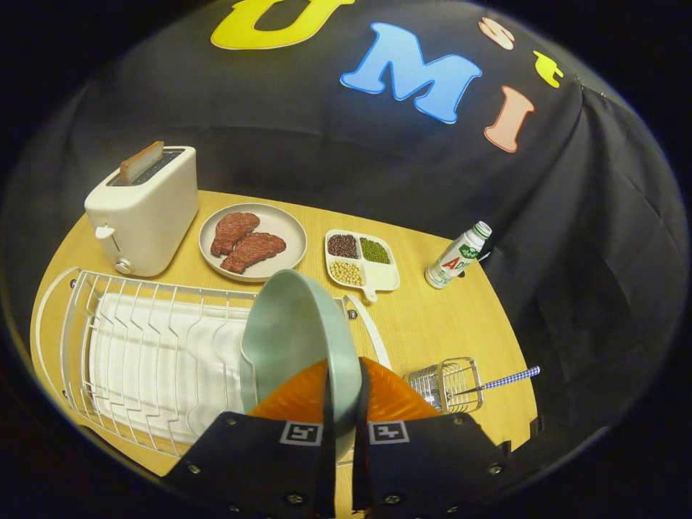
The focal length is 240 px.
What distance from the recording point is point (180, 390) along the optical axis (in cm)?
19.2

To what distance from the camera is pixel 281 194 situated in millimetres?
617

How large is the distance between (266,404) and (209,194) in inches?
22.04

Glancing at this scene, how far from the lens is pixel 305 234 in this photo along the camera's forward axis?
0.439 m

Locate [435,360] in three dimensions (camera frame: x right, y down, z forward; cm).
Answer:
(15.8, 20.4, 36.0)

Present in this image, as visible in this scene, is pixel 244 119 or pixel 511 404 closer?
pixel 511 404

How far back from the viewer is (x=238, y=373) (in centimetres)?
24.1

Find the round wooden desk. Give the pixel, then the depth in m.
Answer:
(443, 324), 0.428 m

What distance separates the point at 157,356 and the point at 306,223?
41.9 centimetres

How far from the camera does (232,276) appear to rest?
1.113 ft

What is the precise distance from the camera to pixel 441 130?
1.688 ft

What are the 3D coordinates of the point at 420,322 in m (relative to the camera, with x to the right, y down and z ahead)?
(0.140, 0.135, 0.412)

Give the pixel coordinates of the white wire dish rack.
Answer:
(126, 346)

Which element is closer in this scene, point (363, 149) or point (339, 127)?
point (339, 127)

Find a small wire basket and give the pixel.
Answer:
(446, 386)

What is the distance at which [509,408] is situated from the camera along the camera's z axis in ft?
1.034

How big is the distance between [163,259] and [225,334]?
18.1 centimetres

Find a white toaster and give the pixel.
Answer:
[144,209]

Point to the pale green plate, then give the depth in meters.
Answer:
(292, 338), 0.201 meters

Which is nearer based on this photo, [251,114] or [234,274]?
[234,274]

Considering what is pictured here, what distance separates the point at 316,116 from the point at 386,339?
22.10 inches

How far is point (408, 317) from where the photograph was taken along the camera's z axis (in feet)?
1.350

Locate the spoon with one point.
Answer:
(509, 379)
